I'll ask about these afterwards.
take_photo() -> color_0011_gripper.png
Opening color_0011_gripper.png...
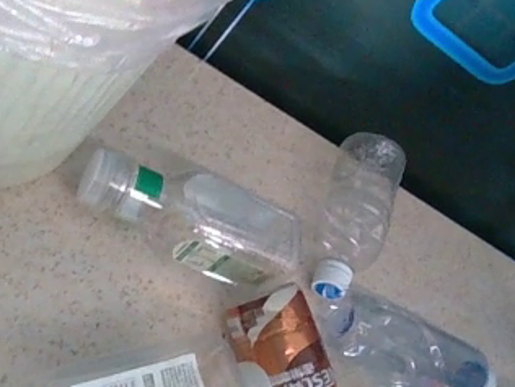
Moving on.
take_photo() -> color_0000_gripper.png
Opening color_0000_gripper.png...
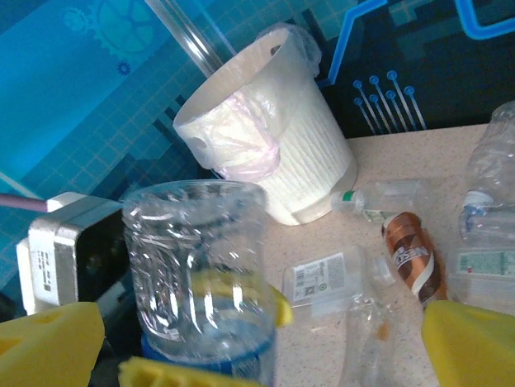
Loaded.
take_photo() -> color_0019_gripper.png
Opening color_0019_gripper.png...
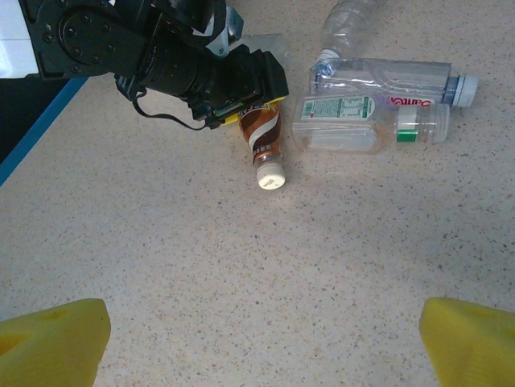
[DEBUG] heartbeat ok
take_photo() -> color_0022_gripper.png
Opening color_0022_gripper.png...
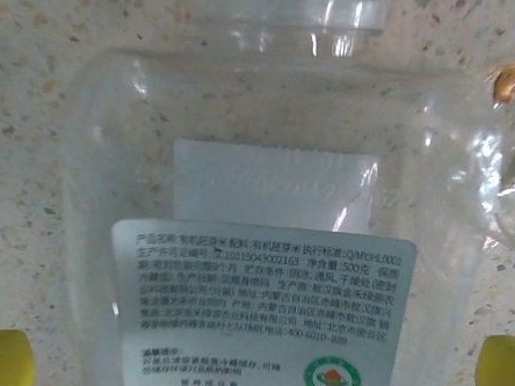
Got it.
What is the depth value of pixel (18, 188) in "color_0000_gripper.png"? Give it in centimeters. Roughly 60.9 cm.
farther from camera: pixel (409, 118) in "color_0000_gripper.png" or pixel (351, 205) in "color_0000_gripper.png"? Pixel (409, 118) in "color_0000_gripper.png", I'd say.
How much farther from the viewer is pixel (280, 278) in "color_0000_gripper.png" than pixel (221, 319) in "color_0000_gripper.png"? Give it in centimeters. Pixel (280, 278) in "color_0000_gripper.png" is farther by 45.2 cm.
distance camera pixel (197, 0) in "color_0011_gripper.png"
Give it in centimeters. Roughly 30.2 cm.
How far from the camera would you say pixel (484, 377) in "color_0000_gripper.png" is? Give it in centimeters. 7.0 cm, roughly.
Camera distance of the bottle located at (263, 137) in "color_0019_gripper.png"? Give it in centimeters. Approximately 37.4 cm.
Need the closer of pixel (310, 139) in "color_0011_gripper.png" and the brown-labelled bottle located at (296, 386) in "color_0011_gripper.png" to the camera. The brown-labelled bottle located at (296, 386) in "color_0011_gripper.png" is closest.
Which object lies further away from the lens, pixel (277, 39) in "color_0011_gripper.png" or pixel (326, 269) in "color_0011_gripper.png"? The farther one is pixel (277, 39) in "color_0011_gripper.png".
